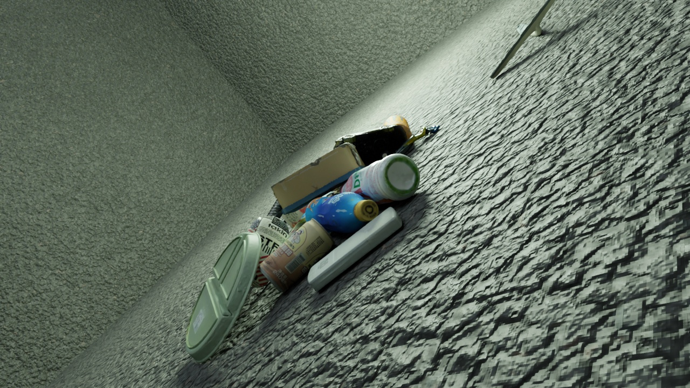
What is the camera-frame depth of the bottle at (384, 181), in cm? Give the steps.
Opposite edges: (341, 191), (412, 159)
Real size parallel to the image plane ≈ 12.5 cm
Apparent size = √((412 - 341)² + (191 - 159)²) = 78 px
Focal length ≈ 490 px
Distance = focal length · real size / apparent size = 490 · 12.5 / 78 = 78.5 cm
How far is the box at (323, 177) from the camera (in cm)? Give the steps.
Opposite edges: (278, 201), (358, 153)
Real size parallel to the image plane ≈ 17.2 cm
Apparent size = √((358 - 278)² + (201 - 153)²) = 93 px
Distance = focal length · real size / apparent size = 490 · 17.2 / 93 = 90.6 cm
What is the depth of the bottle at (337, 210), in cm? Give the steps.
Opposite edges: (304, 213), (378, 213)
Real size parallel to the image plane ≈ 11.8 cm
Apparent size = 378 - 304 = 74 px
Distance = focal length · real size / apparent size = 490 · 11.8 / 74 = 78.1 cm
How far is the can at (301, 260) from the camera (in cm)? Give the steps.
Opposite edges: (269, 281), (324, 228)
Real size parallel to the image plane ≈ 12.1 cm
Apparent size = √((324 - 269)² + (281 - 228)²) = 76 px
Distance = focal length · real size / apparent size = 490 · 12.1 / 76 = 78.0 cm
